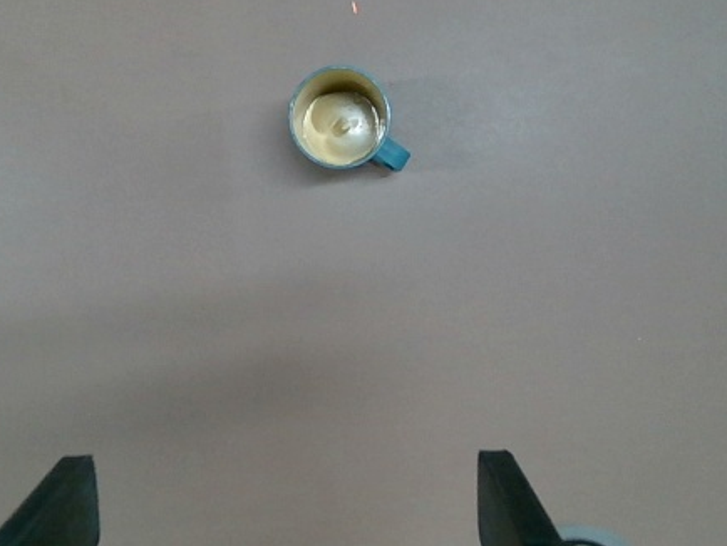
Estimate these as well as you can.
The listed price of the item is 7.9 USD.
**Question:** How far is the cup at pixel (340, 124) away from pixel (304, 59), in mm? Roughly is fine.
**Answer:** approx. 72mm

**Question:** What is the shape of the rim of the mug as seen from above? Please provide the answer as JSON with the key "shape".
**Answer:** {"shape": "round"}

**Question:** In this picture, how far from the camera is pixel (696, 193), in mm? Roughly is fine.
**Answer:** approx. 616mm

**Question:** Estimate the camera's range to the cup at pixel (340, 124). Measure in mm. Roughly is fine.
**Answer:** approx. 606mm

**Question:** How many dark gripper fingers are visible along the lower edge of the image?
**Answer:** There are two dark gripper fingers visible.

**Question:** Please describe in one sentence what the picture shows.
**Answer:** The picture shows a blue-teal mug with a pale interior resting on a plain greyish surface, with two dark gripper fingers visible at the lower edge.

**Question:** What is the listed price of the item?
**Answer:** The listed price of the item is 7.9 USD.

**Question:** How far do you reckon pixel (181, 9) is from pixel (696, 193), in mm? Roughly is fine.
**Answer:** approx. 517mm

